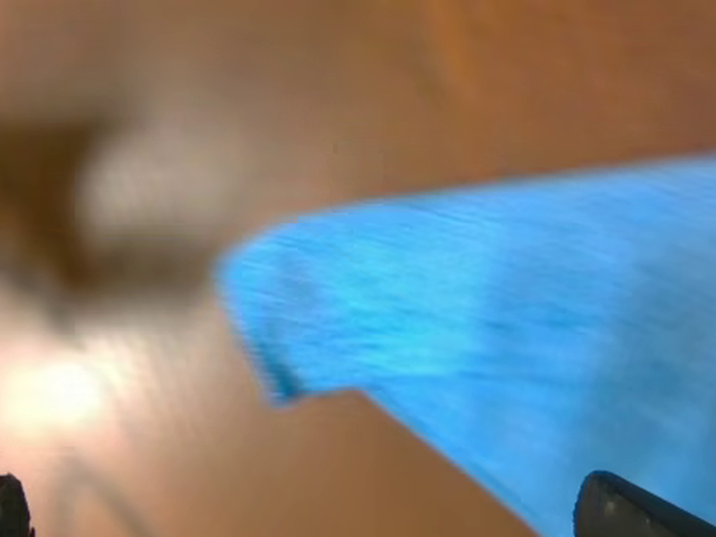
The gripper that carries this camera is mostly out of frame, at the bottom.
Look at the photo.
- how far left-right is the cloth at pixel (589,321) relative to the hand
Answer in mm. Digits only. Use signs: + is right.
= +110
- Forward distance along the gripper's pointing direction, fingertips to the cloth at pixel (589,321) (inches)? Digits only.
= 4.7
